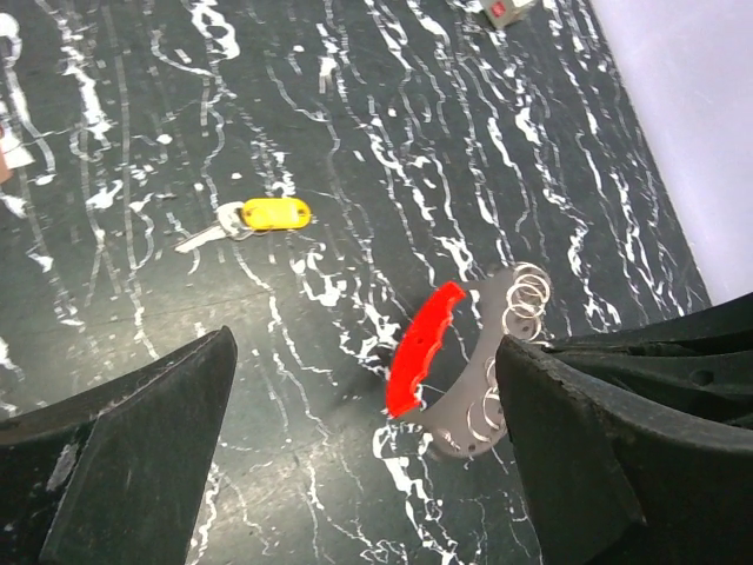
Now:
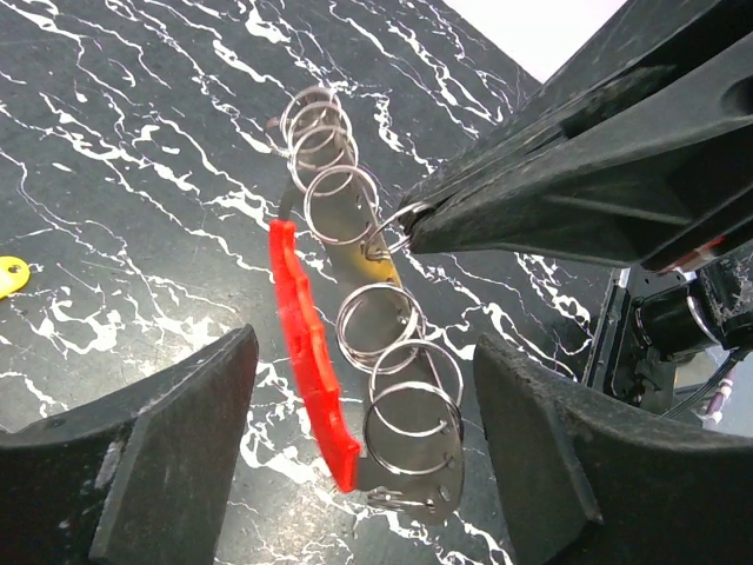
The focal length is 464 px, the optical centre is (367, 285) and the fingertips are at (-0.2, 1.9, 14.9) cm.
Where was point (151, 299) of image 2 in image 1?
[369, 287]
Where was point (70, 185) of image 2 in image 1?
[357, 172]
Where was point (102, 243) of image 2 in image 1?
[359, 226]
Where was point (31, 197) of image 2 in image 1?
[332, 166]
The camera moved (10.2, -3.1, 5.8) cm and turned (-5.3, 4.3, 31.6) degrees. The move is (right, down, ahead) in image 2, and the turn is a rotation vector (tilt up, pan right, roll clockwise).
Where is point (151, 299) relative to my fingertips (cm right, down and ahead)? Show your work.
Match in image 1: (369, 287)
Lens distortion: small
Without the rotation = (369, 287) rotated by (5.3, -4.3, -31.6) degrees = (325, 254)
Parallax in x = 325 − 151 = 174 px
Pixels from centre = 325 − 367 = -42 px
Depth = (focal length × move right − pixels from centre × move ahead) / parallax = (464 × 10.2 − (-42) × 5.8) / 174 = (4732.8 − (-243.6)) / 174 = 4976.4 / 174 = 28.6 cm
Right of the camera ≈ -13.5 cm
Down from the camera ≈ 0.9 cm
From the fingertips = (right, down, depth) − fingertips = (-13.5, 0.9, 28.6) − (-0.2, 1.9, 14.9) = (-13.3, -1.0, 13.7) cm
Would the fingertips close on that exact spot? no
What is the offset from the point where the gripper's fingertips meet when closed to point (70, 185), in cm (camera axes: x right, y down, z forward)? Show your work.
Match in image 1: (357, 172)
Lens distortion: small
Without the rotation = (357, 172) rotated by (5.3, -4.3, -31.6) degrees = (251, 159)
Parallax in x = 251 − 70 = 181 px
Pixels from centre = 251 − 367 = -116 px
Depth = (focal length × move right − pixels from centre × move ahead) / parallax = (464 × 10.2 − (-116) × 5.8) / 181 = (4732.8 − (-672.8)) / 181 = 5405.6 / 181 = 29.9 cm
Right of the camera ≈ -19.5 cm
Down from the camera ≈ -6.5 cm
From the fingertips = (right, down, depth) − fingertips = (-19.5, -6.5, 29.9) − (-0.2, 1.9, 14.9) = (-19.3, -8.4, 15.0) cm
Would the fingertips close on that exact spot? no
